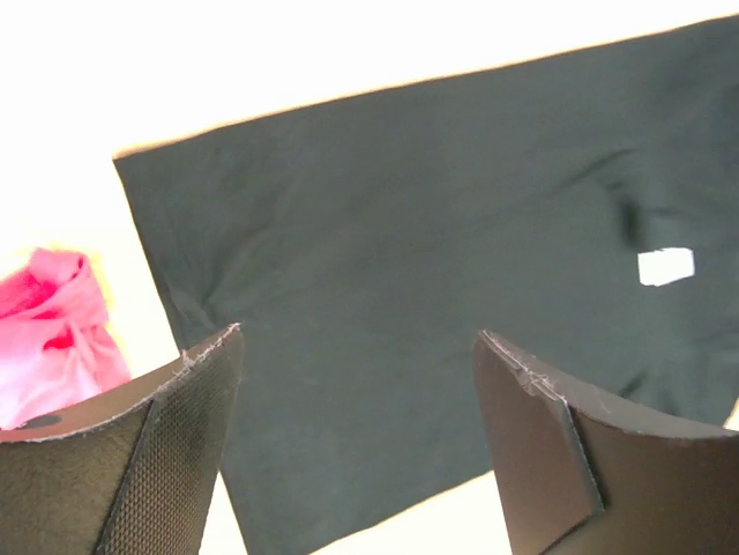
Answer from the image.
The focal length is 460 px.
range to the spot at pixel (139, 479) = 3.2 in
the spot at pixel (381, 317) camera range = 14.9 in
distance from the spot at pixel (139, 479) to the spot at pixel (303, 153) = 11.4 in
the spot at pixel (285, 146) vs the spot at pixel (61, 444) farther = the spot at pixel (285, 146)
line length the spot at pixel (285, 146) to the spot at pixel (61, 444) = 11.9 in
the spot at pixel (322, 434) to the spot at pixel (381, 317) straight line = 4.4 in
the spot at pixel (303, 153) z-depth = 13.4 in
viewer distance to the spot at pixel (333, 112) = 13.4 in
